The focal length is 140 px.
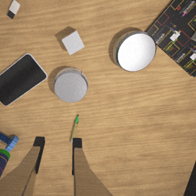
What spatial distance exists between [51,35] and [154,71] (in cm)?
26.5

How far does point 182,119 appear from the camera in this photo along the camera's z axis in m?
0.480

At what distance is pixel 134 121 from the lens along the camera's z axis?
18.05 inches

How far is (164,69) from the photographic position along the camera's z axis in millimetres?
395

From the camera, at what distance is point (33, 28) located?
0.297m

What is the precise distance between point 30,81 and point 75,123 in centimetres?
17.3

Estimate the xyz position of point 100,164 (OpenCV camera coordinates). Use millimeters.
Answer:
(4, 239, 531)

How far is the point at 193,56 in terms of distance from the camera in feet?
1.237

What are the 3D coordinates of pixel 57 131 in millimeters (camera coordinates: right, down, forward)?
(-128, 105, 436)

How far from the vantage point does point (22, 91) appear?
350mm

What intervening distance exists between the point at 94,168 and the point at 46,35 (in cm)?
46.9

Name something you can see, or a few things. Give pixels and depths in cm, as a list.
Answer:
- cube (73, 42): 29.3 cm
- marker (74, 128): 42.6 cm
- can (71, 85): 33.5 cm
- USB stick (13, 9): 26.8 cm
- phone (17, 79): 33.3 cm
- book (181, 31): 34.5 cm

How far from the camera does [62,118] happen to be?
0.417m

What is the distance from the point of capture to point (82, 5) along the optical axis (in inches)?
11.66
